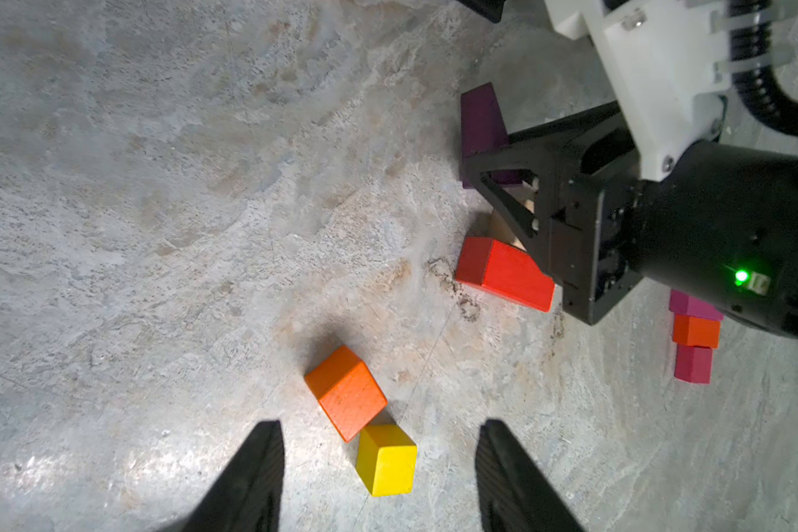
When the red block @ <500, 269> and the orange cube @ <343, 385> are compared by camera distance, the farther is the red block.
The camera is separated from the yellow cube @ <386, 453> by 21.7 centimeters.
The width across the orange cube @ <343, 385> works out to 2.9 centimeters.
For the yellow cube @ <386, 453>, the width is 3.4 centimeters.
